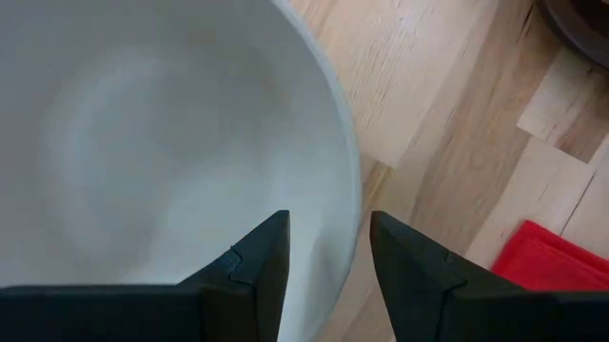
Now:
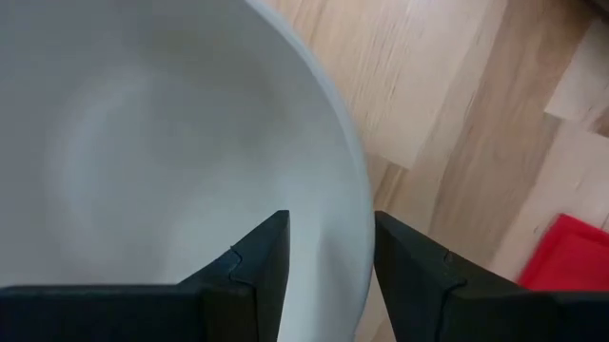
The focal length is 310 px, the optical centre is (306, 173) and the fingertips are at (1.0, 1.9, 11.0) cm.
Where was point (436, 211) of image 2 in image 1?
[415, 210]
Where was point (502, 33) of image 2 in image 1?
[484, 52]
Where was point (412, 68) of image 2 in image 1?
[402, 77]
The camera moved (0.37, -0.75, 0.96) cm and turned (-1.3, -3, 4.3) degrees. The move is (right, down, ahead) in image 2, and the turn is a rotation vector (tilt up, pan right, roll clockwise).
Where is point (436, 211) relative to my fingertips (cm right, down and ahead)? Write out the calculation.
Match in image 1: (415, 210)
Lens distortion: small
With the camera's turn undone = (415, 210) rotated by (1.3, 3, -4.3) degrees = (436, 195)
Shift in y = 195 - 211 = -16 px
Pixels from centre = 195 - 173 = 22 px
Depth = (focal length · move down - pixels from centre · move ahead) / shift = (310 · (-0.75) - 22 · 0.96) / (-16) = (-232.5 - 21.12) / (-16) = -253.62 / (-16) = 15.9 cm
Right of the camera = (x - centre x) · depth / focal length = (436 - 306) · 15.9 / 310 = 6.7 cm
Down from the camera = (y - centre y) · depth / focal length = (211 - 173) · 15.9 / 310 = 1.9 cm
From the fingertips = (right, down, depth) - fingertips = (6.7, 1.9, 15.9) - (1.0, 1.9, 11.0) = (5.7, 0.0, 4.9) cm
Would closing now pinch that exact spot? no
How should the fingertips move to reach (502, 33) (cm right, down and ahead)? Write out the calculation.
Match in image 1: (484, 52)
Lens distortion: small
With the camera's turn undone = (484, 52) rotated by (1.3, 3, -4.3) degrees = (498, 26)
Shift in y = 26 - 33 = -7 px, too small to triangulate
Depth ≈ 13.4 cm
Right of the camera ≈ 8.6 cm
Down from the camera ≈ -6.2 cm
From the fingertips = (right, down, depth) - fingertips = (8.6, -6.2, 13.4) - (1.0, 1.9, 11.0) = (7.6, -8.1, 2.4) cm
Would closing now pinch that exact spot? no
